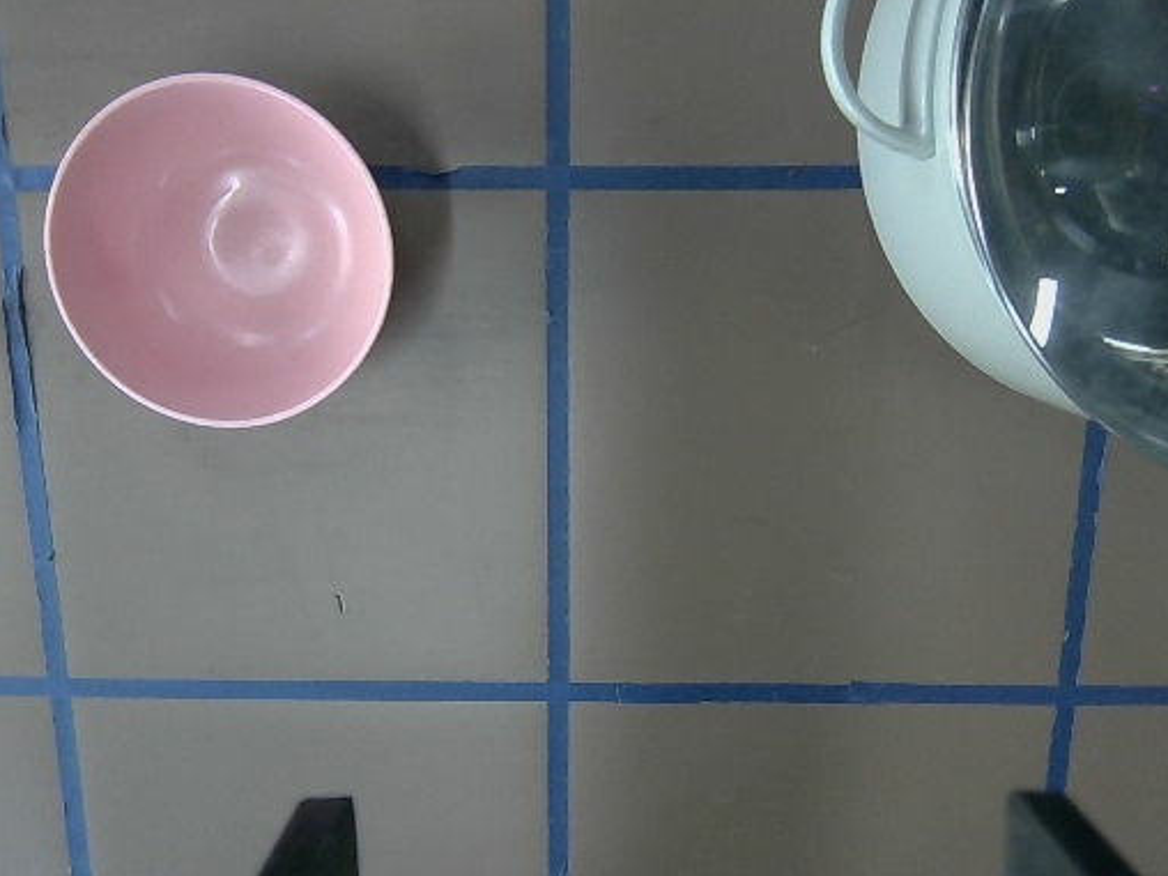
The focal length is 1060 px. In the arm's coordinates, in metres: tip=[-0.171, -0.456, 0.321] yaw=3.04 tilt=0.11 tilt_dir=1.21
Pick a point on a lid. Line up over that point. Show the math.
Lid: pixel (1141, 100)
Where the gripper would land: (640, 414)
Error right in the picture ≈ 0.190 m
Error up in the picture ≈ 0.128 m
Picture right, in the arm's axes = (cos(yaw), sin(yaw)) = (cos(3.04), sin(3.04)) = (-0.995, 0.101)
Picture up, in the arm's axes = (-sin(yaw), cos(yaw)) = (-0.101, -0.995)
Move = error right × picture right + error up × picture up = 0.190 × (-0.995, 0.101) + 0.128 × (-0.101, -0.995) = (-0.202, -0.108) m
New position = tip + move = (-0.171, -0.456) + (-0.202, -0.108) = (-0.373, -0.564) m
Distance to move = √((-0.202)² + (-0.108)²) = 0.229 m
Already lined up (within 0.02 m)? 0.229 ≥ 0.02, so no
